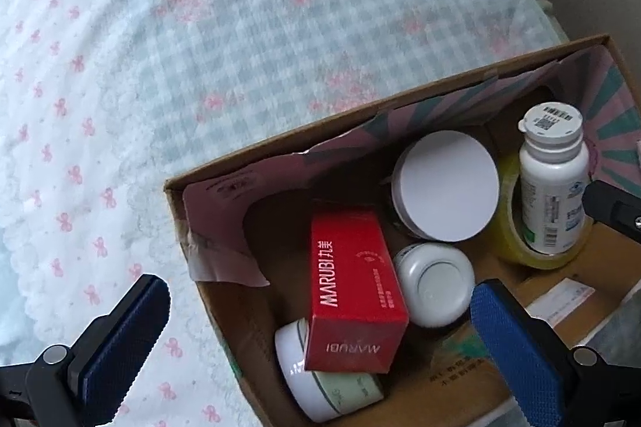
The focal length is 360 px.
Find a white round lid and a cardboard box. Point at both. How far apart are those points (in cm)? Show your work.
White round lid: pixel (446, 182), depth: about 20.7 cm
Cardboard box: pixel (426, 406), depth: about 16.7 cm
Gap across the image: about 12.8 cm
Depth gap = 20.7 - 16.7 = 4.0 cm
Straight-line distance = sqrt(gap across the image^2 + depth gap^2) = sqrt(12.8^2 + 4.0^2) = 13.4 cm
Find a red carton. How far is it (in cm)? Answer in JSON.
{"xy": [358, 319], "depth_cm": 14.0}
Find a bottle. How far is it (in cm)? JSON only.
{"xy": [553, 156], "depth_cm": 17.9}
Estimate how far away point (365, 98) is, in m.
0.267
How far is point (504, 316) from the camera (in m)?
0.087
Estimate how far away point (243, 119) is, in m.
0.255
